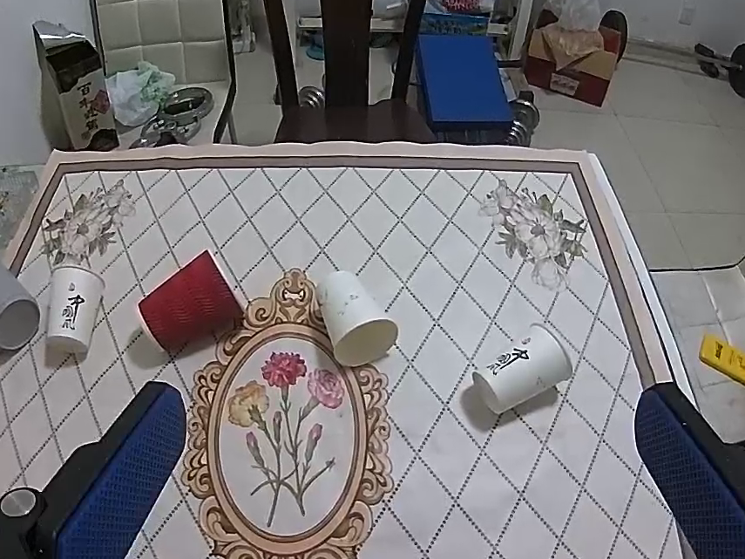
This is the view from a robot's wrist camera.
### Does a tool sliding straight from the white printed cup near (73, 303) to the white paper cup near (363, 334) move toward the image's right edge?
yes

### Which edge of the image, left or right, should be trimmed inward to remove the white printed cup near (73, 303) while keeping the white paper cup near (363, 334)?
left

